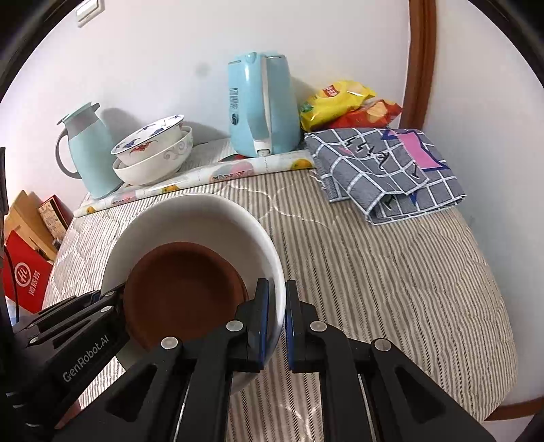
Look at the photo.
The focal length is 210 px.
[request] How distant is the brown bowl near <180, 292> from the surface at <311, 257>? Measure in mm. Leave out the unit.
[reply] 178
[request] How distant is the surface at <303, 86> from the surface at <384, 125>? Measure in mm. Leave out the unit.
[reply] 229
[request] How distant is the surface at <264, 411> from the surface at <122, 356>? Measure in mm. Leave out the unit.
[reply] 149
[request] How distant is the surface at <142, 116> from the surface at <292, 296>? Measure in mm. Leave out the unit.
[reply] 559
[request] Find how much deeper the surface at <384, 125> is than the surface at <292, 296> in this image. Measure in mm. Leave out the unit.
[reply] 216
